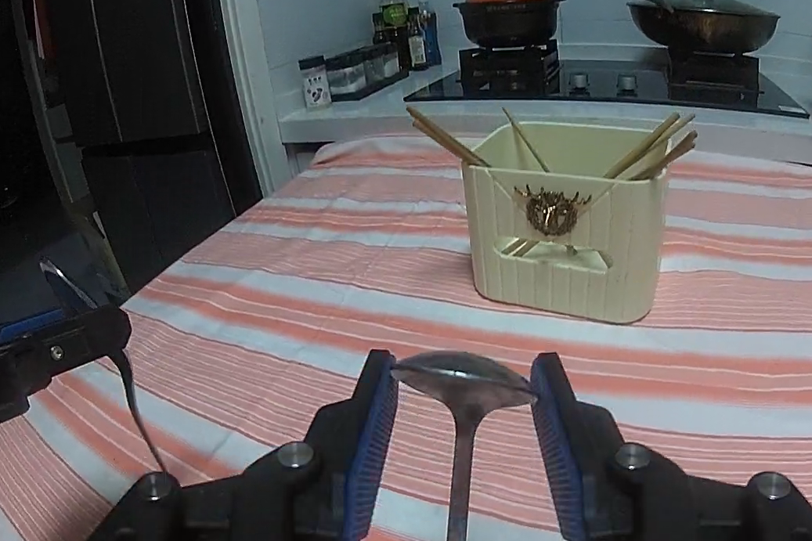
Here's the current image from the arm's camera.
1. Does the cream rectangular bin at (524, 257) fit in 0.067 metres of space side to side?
no
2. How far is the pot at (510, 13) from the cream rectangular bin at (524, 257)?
It comes to 0.682 metres.
